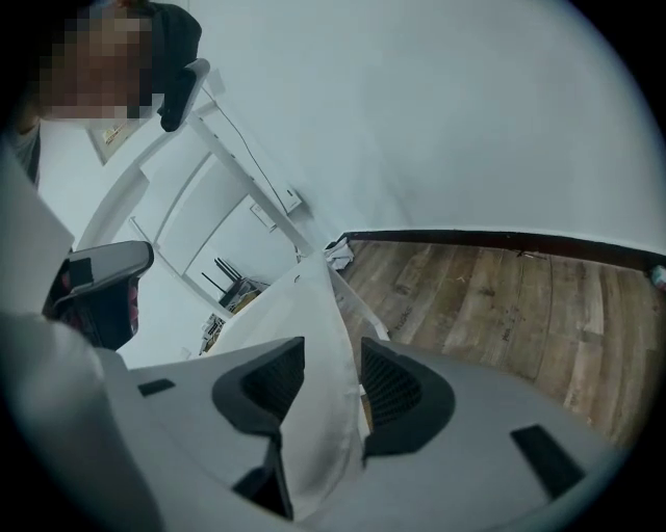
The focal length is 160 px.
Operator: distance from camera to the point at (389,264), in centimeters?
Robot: 76.1
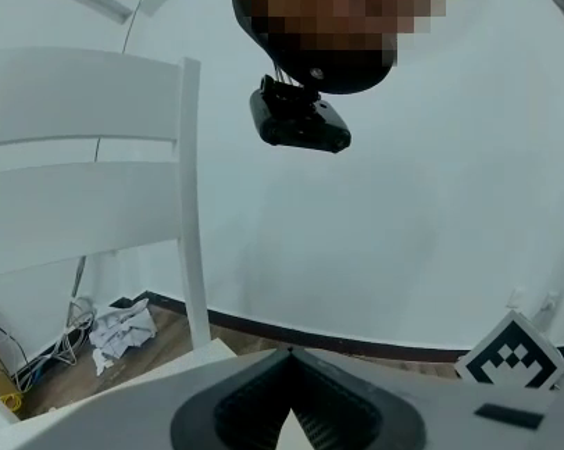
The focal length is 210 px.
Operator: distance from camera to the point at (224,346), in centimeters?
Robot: 31.2
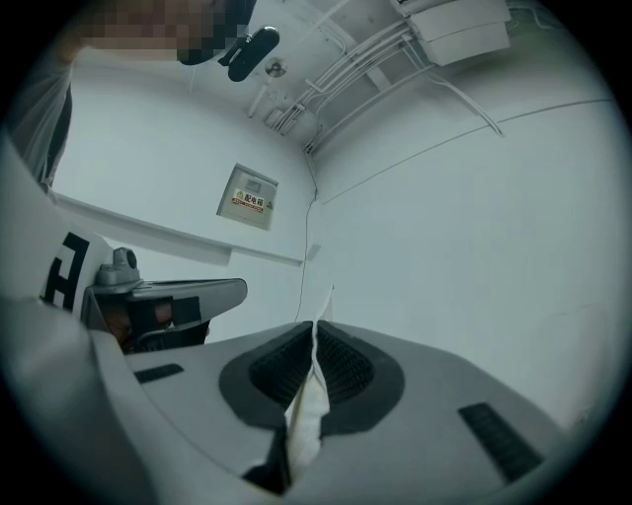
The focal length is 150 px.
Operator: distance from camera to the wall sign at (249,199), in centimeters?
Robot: 116.2
